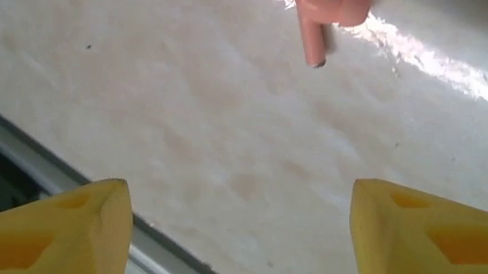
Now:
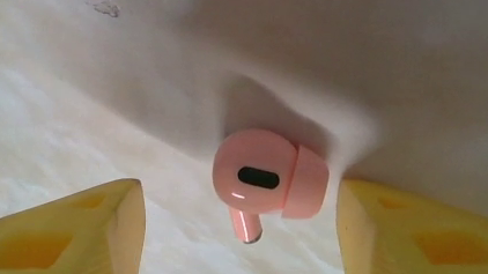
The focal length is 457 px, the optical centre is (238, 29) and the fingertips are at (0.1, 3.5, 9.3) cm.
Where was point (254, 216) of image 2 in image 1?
[320, 29]
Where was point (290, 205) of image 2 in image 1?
[345, 11]
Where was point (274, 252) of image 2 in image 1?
[334, 92]
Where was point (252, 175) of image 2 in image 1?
out of view
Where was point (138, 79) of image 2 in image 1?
out of view
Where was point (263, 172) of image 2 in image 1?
out of view
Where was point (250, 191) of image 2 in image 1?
out of view
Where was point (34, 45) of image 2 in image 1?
out of view
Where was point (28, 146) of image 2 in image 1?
[159, 25]
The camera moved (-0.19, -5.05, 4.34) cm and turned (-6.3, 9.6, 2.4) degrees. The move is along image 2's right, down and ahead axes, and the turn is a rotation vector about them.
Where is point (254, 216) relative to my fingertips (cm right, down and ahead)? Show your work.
Match in image 1: (320, 29)
Lens distortion: small
With the camera's turn undone = (320, 29) rotated by (6.3, -9.6, -2.4) degrees = (242, -23)
Disparity in y = -23 - 216 = -239 px
Pixels from centre = -23 - 29 = -52 px
Depth = (focal length * move down - pixels from centre * move ahead) / disparity = (457 * (-5.05) - (-52) * 4.34) / (-239) = (-2307.85 - (-225.68)) / (-239) = -2082.17 / (-239) = 8.7 cm
Right of the camera = (x - centre x) * depth / focal length = (254 - 238) * 8.7 / 457 = 0.3 cm
Down from the camera = (y - centre y) * depth / focal length = (216 - 29) * 8.7 / 457 = 3.6 cm
Offset = (right, down, depth) - fingertips = (0.3, 3.6, 8.7) - (0.1, 3.5, 9.3) = (0.2, 0.1, -0.6) cm
Would closing now pinch that exact spot? yes
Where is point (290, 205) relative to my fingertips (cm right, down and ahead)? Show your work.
Match in image 1: (345, 11)
Lens distortion: small
With the camera's turn undone = (345, 11) rotated by (6.3, -9.6, -2.4) degrees = (265, -42)
Disparity in y = -42 - 205 = -247 px
Pixels from centre = -42 - 29 = -71 px
Depth = (focal length * move down - pixels from centre * move ahead) / disparity = (457 * (-5.05) - (-71) * 4.34) / (-247) = (-2307.85 - (-308.14)) / (-247) = -1999.71 / (-247) = 8.1 cm
Right of the camera = (x - centre x) * depth / focal length = (290 - 238) * 8.1 / 457 = 0.9 cm
Down from the camera = (y - centre y) * depth / focal length = (205 - 29) * 8.1 / 457 = 3.1 cm
Offset = (right, down, depth) - fingertips = (0.9, 3.1, 8.1) - (0.1, 3.5, 9.3) = (0.8, -0.4, -1.2) cm
Would closing now pinch that exact spot? yes
